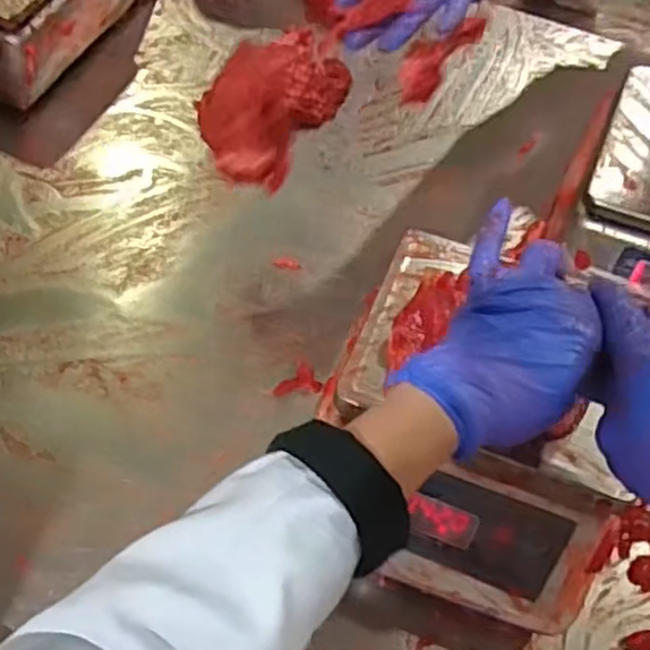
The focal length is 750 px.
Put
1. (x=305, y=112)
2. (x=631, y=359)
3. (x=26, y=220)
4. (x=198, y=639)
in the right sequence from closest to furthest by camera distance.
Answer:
(x=198, y=639)
(x=631, y=359)
(x=26, y=220)
(x=305, y=112)

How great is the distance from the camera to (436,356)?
409 millimetres

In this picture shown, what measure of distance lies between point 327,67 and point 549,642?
0.655 m

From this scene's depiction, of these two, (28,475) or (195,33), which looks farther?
(195,33)

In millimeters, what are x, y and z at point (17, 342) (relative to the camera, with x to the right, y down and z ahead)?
(-303, 17, 712)

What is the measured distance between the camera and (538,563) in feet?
1.751

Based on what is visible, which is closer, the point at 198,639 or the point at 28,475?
the point at 198,639

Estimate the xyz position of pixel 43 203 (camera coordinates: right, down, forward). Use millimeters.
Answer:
(-311, -134, 816)

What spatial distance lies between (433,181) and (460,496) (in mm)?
409

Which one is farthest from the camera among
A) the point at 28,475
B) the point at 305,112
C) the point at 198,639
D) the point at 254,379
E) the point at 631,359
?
the point at 305,112

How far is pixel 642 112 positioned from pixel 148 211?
50.0 centimetres

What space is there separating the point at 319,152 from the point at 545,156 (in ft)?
0.798

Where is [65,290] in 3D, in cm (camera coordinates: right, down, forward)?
(-26.8, -3.6, 75.5)

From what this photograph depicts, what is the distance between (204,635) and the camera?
29.1cm

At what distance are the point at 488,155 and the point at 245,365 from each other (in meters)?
0.365

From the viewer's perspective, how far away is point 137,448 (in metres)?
0.646

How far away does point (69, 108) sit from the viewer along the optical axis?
0.894 m

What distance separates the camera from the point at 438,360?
1.326 ft

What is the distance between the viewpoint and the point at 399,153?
0.877 m

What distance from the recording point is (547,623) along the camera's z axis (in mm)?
543

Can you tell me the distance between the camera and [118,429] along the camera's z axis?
0.657 m

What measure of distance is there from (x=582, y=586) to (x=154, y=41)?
0.785m

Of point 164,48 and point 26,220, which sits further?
point 164,48
